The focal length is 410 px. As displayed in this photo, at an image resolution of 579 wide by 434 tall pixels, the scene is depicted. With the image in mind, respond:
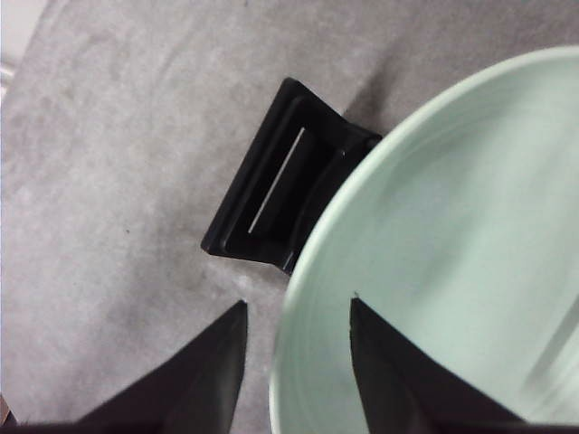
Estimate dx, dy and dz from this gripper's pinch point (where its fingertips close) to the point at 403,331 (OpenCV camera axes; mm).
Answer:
(42, 17, 41)

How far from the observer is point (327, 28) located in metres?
0.322

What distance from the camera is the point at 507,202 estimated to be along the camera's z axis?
165 mm

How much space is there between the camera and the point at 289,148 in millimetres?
244

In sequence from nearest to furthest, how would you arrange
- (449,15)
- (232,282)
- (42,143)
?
(449,15)
(232,282)
(42,143)

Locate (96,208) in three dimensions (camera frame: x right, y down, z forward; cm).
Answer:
(-20.9, -0.8, 42.8)

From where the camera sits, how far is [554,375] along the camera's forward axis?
7.48 inches

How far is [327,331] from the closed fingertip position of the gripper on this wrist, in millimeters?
20

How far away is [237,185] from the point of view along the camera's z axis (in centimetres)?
23.4

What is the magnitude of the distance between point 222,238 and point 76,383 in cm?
28.0

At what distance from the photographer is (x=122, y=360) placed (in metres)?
0.377

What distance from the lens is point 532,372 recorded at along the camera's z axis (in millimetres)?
190

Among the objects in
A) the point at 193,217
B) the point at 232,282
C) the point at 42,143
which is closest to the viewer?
the point at 232,282

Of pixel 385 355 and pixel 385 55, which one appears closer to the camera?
pixel 385 355

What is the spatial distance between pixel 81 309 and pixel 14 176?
0.741ft

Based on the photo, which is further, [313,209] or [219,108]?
[219,108]

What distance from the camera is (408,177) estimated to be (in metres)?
0.138

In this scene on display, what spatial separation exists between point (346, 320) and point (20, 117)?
56.7 centimetres

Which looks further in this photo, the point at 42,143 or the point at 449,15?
the point at 42,143

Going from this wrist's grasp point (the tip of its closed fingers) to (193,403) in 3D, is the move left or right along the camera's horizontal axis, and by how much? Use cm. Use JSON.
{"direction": "left", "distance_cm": 2.0}

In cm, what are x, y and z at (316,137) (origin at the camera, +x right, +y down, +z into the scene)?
(1.2, -4.9, 25.7)

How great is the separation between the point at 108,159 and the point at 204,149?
0.431ft

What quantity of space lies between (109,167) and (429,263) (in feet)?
1.213

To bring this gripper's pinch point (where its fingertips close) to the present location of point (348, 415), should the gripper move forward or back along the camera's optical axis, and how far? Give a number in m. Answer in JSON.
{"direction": "forward", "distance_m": 0.027}

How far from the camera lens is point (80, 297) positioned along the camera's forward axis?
419mm

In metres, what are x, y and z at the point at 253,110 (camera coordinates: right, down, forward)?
(-0.036, -0.089, 0.346)

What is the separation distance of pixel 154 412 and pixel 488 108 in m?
0.125
